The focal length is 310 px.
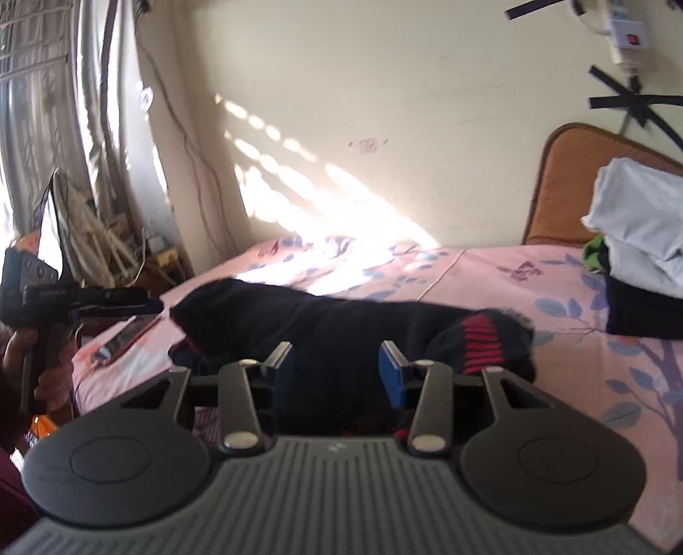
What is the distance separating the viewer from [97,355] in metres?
0.470

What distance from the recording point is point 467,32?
380mm

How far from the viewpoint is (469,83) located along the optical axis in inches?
16.84

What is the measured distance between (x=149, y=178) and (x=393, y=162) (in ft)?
2.552

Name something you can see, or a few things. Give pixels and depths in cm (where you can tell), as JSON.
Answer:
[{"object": "phone", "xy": [128, 337], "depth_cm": 51.5}, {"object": "red striped cuff", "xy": [483, 346]}]

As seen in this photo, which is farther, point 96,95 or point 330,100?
point 96,95

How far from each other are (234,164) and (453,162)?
610 millimetres

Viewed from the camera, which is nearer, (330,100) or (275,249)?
(330,100)

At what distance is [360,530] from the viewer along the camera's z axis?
3.5 cm

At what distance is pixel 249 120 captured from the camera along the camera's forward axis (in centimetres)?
74.0

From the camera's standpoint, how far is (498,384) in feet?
0.251

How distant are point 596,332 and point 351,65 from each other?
601 mm

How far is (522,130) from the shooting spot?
413mm

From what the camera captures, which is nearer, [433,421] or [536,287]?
[433,421]

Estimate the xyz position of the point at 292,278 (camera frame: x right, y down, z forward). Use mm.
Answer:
(-81, 12, 623)

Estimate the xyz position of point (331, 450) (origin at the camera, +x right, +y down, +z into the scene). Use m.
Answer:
(-0.001, 0.034, 0.054)

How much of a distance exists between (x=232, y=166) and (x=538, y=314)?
840 millimetres

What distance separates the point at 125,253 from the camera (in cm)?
82.7
